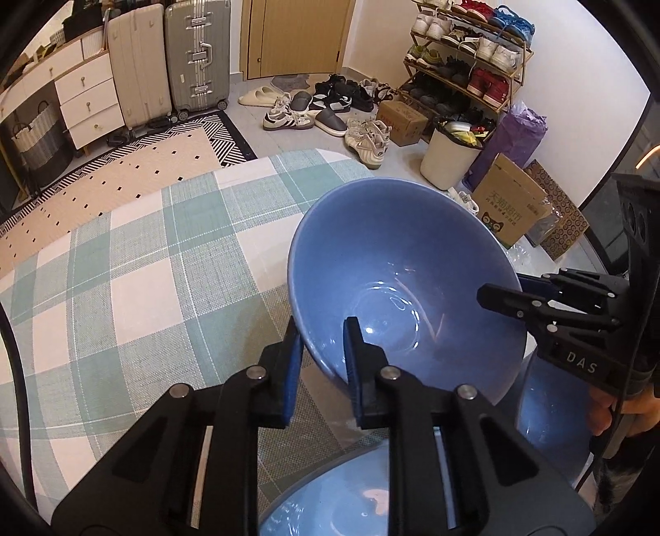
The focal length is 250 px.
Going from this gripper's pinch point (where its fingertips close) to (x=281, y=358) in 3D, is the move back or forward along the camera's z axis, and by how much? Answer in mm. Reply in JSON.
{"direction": "back", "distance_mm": 41}

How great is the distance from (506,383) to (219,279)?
288 mm

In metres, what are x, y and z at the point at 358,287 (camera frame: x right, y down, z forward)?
(0.032, 0.025, 0.216)

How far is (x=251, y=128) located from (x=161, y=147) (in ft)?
1.990

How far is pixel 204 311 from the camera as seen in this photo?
24.3cm

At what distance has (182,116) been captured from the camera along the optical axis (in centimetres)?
141.9

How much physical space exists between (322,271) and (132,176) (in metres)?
1.512

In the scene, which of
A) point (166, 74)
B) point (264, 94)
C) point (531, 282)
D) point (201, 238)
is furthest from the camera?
point (264, 94)

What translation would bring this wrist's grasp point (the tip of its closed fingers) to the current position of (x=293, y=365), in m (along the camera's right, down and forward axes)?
(-0.011, 0.006, -0.041)

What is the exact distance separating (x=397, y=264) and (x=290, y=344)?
15.6 cm

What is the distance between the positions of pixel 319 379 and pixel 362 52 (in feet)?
9.885

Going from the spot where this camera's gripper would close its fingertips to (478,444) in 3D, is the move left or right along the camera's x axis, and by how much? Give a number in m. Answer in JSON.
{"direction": "right", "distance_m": 0.041}

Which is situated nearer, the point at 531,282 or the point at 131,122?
the point at 531,282

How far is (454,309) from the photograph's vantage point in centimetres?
20.8

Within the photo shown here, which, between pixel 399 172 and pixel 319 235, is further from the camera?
pixel 399 172

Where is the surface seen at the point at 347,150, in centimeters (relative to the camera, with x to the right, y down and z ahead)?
(15.5, -64.6, 141.1)

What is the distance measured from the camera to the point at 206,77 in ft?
4.184

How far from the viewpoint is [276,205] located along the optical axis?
1.114 feet

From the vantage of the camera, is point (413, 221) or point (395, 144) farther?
point (395, 144)

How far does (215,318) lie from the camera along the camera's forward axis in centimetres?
24.2

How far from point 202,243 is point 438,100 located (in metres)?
1.903

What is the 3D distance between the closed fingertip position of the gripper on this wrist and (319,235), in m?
0.064

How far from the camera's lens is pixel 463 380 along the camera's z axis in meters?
0.154

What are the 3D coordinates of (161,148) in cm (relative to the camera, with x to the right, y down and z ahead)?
(-101.3, -69.5, 124.9)

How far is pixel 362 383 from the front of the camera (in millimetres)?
76

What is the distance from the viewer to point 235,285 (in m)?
0.266

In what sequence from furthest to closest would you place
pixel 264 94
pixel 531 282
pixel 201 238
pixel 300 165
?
pixel 264 94 > pixel 300 165 > pixel 201 238 > pixel 531 282
